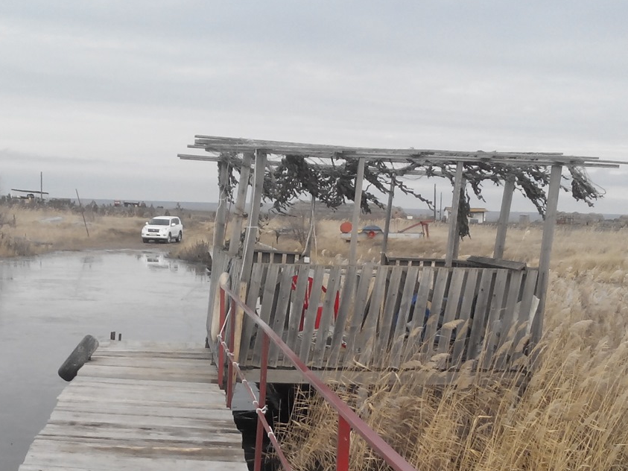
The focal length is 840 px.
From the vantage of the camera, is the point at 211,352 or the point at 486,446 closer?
the point at 486,446

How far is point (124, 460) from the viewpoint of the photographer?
5941mm

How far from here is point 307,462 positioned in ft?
26.3

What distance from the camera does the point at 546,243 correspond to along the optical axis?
10218mm

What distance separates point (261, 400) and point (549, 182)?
546 cm

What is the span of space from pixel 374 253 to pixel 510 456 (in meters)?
15.3

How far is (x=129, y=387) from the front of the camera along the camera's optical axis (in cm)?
836

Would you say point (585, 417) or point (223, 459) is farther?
point (585, 417)

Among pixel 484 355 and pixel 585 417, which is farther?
pixel 484 355

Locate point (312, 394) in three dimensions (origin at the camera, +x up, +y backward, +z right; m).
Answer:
(-1.82, -9.44, -0.02)

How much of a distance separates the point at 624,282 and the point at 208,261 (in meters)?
21.4

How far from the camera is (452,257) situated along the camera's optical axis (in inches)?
449

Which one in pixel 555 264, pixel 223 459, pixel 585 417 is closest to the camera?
pixel 223 459

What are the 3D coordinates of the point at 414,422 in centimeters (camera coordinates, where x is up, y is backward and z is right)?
(-177, -785, 94)

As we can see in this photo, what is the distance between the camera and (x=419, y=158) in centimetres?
1007

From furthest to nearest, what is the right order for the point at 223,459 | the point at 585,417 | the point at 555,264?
the point at 555,264 > the point at 585,417 > the point at 223,459

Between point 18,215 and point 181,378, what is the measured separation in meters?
45.0

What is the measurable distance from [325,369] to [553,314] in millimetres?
3867

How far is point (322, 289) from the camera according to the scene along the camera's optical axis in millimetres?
9044

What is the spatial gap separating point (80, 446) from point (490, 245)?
35.2 metres

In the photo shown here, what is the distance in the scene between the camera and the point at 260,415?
5955 millimetres

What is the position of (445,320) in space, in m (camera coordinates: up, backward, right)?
(-1.00, -9.72, 1.49)

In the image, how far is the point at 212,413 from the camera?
743cm
